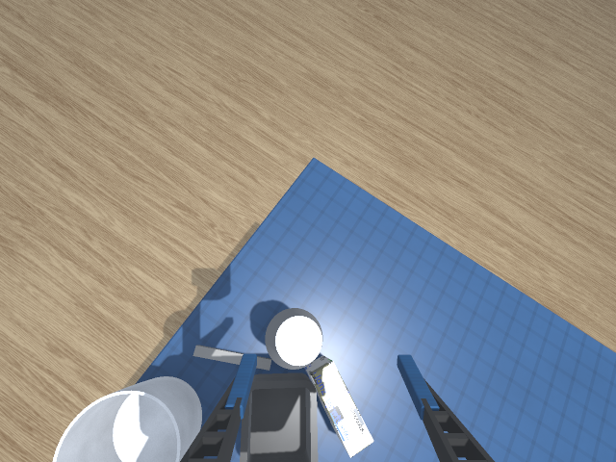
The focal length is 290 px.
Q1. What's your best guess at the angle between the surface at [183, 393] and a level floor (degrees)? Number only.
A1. 88

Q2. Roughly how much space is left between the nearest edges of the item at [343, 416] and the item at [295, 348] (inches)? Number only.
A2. 0.6

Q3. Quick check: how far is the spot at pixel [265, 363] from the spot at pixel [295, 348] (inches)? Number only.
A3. 5.3

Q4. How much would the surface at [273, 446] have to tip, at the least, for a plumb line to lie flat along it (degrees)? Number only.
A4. 90

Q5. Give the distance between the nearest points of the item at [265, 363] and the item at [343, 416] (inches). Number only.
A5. 1.4

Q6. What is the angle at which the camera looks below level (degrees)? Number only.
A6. 71

